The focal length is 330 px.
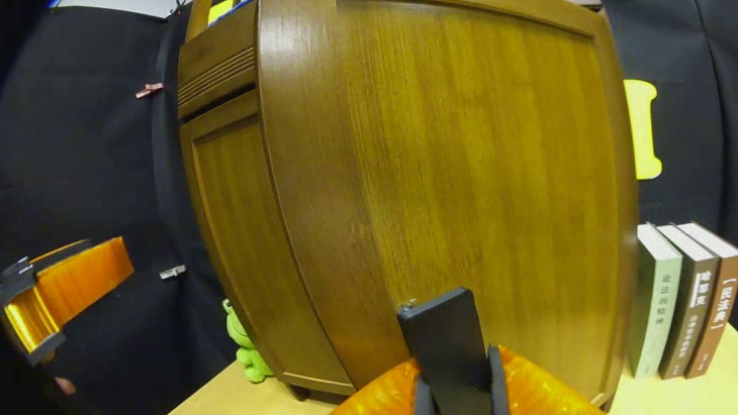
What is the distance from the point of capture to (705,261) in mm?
232

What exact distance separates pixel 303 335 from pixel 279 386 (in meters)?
0.32

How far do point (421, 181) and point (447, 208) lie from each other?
0.84 inches

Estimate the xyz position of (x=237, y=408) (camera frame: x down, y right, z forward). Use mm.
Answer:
(488, -338, 550)

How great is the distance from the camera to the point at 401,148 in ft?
0.48

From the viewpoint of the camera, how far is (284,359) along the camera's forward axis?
48.9cm

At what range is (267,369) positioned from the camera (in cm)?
63.5

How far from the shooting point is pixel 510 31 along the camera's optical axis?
0.16m

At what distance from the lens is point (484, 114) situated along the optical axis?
0.521 ft

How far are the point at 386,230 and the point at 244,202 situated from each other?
311 millimetres

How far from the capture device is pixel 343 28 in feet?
0.41

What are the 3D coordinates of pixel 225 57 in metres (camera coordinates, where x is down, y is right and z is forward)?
(-0.223, -0.212, 0.368)

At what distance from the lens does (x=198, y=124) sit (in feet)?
1.34

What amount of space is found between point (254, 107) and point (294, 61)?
0.915 ft

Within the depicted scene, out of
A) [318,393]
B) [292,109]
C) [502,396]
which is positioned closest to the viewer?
[502,396]

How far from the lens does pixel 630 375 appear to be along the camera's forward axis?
1.148ft

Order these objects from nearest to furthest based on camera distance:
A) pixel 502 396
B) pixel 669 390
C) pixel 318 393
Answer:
1. pixel 502 396
2. pixel 669 390
3. pixel 318 393

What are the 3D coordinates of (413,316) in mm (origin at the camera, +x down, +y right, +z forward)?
(47, 15, 116)

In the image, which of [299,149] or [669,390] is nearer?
[299,149]

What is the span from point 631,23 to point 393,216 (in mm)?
989

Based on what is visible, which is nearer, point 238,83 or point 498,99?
point 498,99

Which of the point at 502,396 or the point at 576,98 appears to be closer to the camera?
the point at 502,396

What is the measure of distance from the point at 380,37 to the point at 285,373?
0.59m
